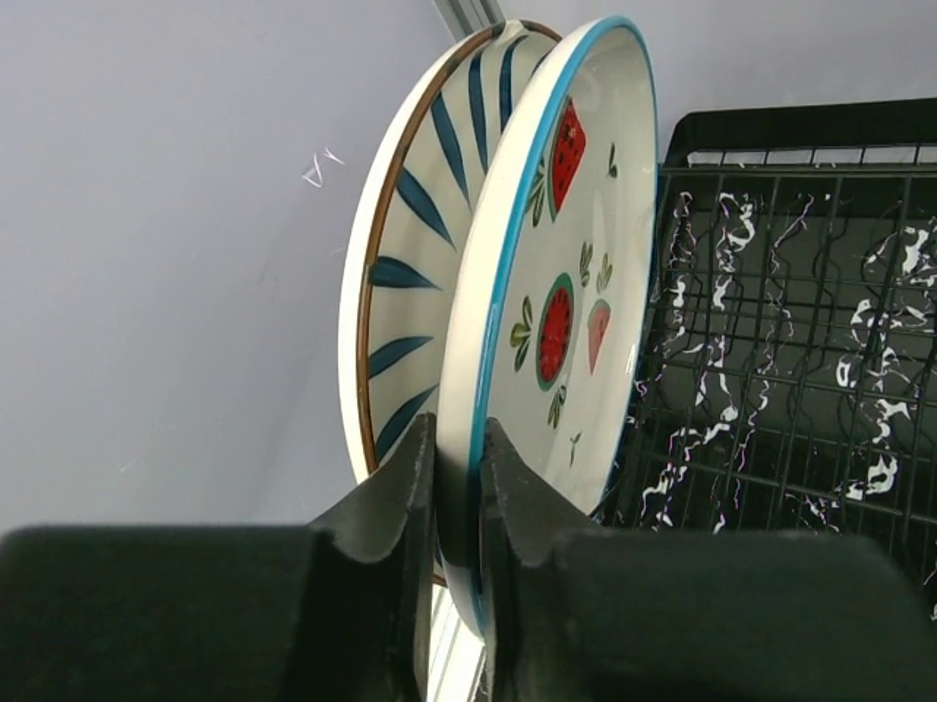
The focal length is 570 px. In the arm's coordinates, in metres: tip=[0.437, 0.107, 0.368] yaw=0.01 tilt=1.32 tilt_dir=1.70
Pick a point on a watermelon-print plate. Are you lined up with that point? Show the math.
Watermelon-print plate: at (554, 274)
Going straight down, the gripper lands at: (654, 556)
Gap right in the image ~ 0.018 m, ignoring height (the point only appears left of the landing spot because of the viewpoint)
Gap up in the image ~ 0.065 m
Image right, in the arm's axes = (cos(yaw), sin(yaw)) = (cos(0.01), sin(0.01)) = (1.000, 0.010)
Image up, in the arm's axes = (-sin(yaw), cos(yaw)) = (-0.010, 1.000)
Move = gap right * image right + gap up * image up = 0.018 * (1.000, 0.010) + 0.065 * (-0.010, 1.000) = (0.017, 0.065) m
Target = tip + move = (0.437, 0.107) + (0.017, 0.065) = (0.454, 0.172) m
Length of the move = sqrt(0.017**2 + 0.065**2) = 0.067 m
Lined up (within 0.02 m)? 0.067 >= 0.02, so no
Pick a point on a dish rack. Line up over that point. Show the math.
Dish rack: at (782, 413)
Going straight down, the gripper lands at: (654, 556)
Gap right in the image ~ 0.110 m
Gap up in the image ~ 0.102 m
Image right, in the arm's axes = (cos(yaw), sin(yaw)) = (cos(0.01), sin(0.01)) = (1.000, 0.010)
Image up, in the arm's axes = (-sin(yaw), cos(yaw)) = (-0.010, 1.000)
Move = gap right * image right + gap up * image up = 0.110 * (1.000, 0.010) + 0.102 * (-0.010, 1.000) = (0.109, 0.103) m
Target = tip + move = (0.437, 0.107) + (0.109, 0.103) = (0.546, 0.210) m
Length of the move = sqrt(0.109**2 + 0.103**2) = 0.150 m
Lined up before the move (within 0.02 m)? 0.150 >= 0.02, so no
